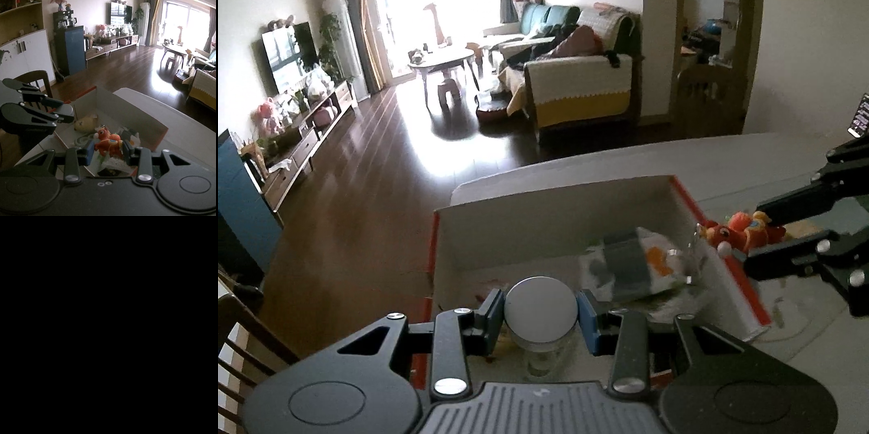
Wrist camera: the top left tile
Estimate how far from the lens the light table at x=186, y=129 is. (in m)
0.423 metres.
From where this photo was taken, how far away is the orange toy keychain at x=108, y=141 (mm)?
The orange toy keychain at x=108, y=141 sits about 132 millimetres away.
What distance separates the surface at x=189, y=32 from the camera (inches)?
The camera is 116.7 inches from the surface at x=189, y=32.
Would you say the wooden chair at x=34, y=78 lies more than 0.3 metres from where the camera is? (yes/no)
Yes
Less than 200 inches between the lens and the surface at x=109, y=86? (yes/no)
Yes
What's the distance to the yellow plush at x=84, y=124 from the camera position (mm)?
About 376 millimetres from the camera.
